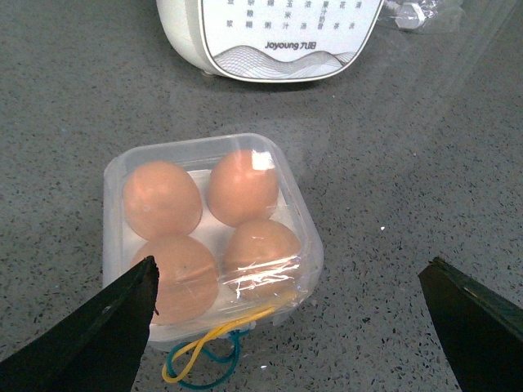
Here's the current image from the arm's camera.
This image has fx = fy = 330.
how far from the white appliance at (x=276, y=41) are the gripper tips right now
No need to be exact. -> About 226 mm
